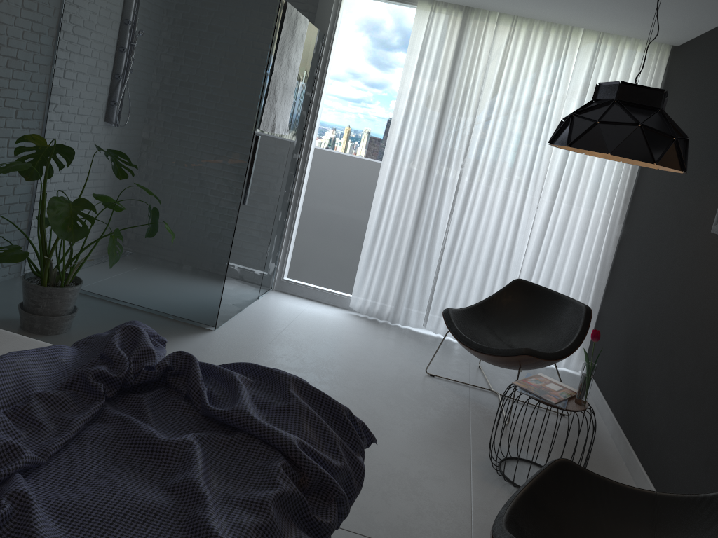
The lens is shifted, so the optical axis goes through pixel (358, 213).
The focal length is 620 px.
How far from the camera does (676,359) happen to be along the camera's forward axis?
306 centimetres

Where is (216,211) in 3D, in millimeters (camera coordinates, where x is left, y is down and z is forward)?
(893, -12, 3875)

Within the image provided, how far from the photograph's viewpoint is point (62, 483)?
1439 mm

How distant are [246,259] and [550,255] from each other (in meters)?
2.26

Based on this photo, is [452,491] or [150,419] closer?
[150,419]

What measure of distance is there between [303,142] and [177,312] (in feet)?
5.57

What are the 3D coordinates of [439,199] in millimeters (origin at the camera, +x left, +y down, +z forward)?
(-617, -110, 4717)

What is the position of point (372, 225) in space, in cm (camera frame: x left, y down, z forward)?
(-11, 10, 489)

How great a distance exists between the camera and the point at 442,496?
2.66 m

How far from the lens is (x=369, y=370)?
12.7 ft

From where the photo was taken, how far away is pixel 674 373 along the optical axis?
304 centimetres

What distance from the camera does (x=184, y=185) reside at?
3.89 meters

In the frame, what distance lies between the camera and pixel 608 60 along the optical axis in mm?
4441

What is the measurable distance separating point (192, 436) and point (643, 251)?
3.26m

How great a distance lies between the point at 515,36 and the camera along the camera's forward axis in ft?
15.0

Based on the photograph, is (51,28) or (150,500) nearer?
(150,500)

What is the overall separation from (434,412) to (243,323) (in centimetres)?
145

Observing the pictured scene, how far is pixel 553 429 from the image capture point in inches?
142

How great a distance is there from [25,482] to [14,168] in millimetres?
1981

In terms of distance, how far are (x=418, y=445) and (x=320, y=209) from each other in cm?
240

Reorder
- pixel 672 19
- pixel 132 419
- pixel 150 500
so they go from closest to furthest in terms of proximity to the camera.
1. pixel 150 500
2. pixel 132 419
3. pixel 672 19

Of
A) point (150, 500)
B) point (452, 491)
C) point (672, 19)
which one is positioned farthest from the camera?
point (672, 19)

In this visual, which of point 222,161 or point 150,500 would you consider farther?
point 222,161
